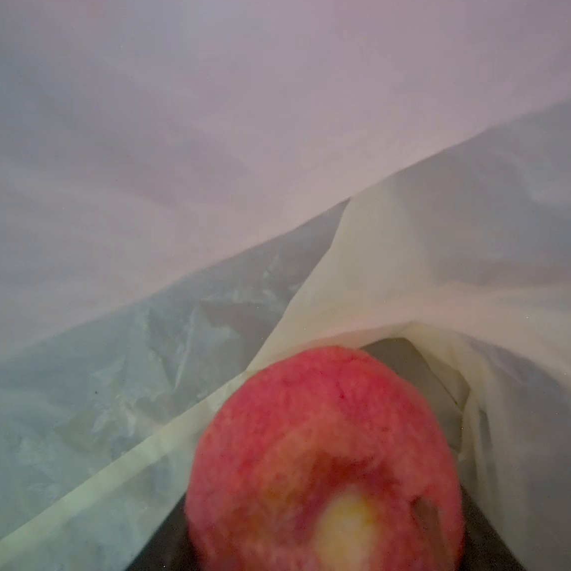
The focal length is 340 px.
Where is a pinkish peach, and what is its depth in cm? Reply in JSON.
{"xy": [324, 455], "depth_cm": 6.6}
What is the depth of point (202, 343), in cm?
14.2
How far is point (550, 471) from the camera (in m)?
0.10
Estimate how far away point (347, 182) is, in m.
0.16
